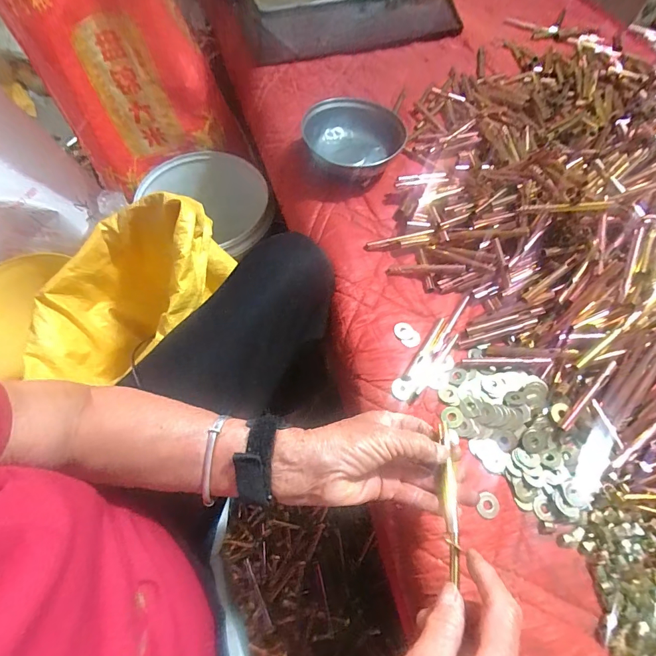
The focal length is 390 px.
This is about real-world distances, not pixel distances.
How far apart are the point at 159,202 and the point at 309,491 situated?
444 mm

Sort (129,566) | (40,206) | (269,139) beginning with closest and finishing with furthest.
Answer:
(129,566)
(269,139)
(40,206)

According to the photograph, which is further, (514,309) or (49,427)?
(514,309)

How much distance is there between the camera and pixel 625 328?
0.398 m

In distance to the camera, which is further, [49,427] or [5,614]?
[49,427]

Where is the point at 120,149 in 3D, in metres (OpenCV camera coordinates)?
(-0.430, -0.370, 0.800)

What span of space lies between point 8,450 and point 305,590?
52.7cm

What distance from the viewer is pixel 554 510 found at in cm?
35.7

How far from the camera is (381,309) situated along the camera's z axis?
454 millimetres

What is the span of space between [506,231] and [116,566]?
49.1 cm

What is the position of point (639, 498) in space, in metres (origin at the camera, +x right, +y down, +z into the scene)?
(0.289, 0.158, 0.358)

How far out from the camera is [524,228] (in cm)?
45.2

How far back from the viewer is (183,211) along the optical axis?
48.2cm

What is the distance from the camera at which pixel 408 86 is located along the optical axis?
0.655 metres

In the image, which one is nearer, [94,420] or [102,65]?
[94,420]

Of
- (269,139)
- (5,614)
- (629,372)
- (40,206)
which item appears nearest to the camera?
(5,614)

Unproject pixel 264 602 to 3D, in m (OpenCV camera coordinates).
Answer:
(-0.102, 0.440, 0.619)

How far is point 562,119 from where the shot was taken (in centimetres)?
59.8

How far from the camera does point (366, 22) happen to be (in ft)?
2.142

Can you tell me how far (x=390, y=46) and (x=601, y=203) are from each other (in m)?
0.503

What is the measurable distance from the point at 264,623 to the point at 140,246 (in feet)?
2.051

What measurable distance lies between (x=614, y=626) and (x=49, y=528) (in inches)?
16.81

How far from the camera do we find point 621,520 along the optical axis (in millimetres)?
348
